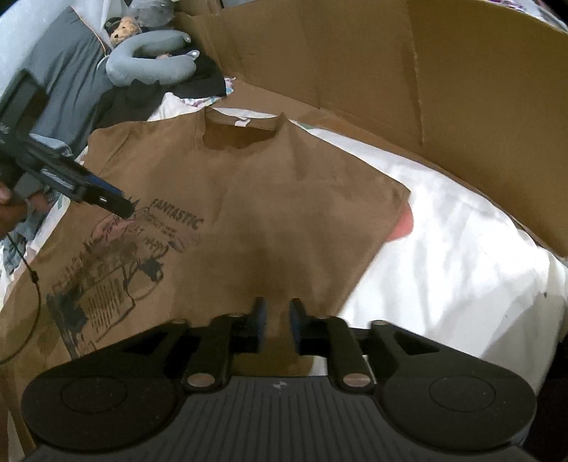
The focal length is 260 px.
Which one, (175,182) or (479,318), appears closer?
(479,318)

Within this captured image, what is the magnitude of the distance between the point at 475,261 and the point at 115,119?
71.0cm

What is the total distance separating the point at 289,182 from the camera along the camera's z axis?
0.301 meters

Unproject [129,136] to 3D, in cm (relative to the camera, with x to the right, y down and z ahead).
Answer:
(-34.5, -23.5, 47.5)

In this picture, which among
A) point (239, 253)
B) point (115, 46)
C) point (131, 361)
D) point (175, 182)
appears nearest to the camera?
point (131, 361)

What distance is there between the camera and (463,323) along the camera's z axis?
177 mm

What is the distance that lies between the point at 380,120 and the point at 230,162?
24.3 cm

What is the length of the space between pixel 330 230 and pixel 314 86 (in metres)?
0.321

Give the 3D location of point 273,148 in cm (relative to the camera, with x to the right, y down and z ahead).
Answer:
(-1.7, -12.6, 33.7)

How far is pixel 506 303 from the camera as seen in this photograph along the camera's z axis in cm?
17.1

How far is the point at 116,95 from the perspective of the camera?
0.519 m

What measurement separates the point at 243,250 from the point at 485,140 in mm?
327

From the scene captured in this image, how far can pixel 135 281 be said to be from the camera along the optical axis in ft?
0.909

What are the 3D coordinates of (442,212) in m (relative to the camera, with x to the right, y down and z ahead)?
(0.164, -0.032, 0.241)

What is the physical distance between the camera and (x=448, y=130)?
284mm

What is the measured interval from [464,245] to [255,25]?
0.511 m

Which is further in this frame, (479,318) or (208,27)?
(208,27)

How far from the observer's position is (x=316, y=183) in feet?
0.953

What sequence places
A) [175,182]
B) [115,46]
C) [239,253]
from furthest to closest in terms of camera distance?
[115,46]
[175,182]
[239,253]

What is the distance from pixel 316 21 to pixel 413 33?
16.5cm

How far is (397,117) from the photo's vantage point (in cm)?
34.1

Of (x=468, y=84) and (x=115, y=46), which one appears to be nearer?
(x=468, y=84)

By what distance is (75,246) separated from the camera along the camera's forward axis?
0.341 meters
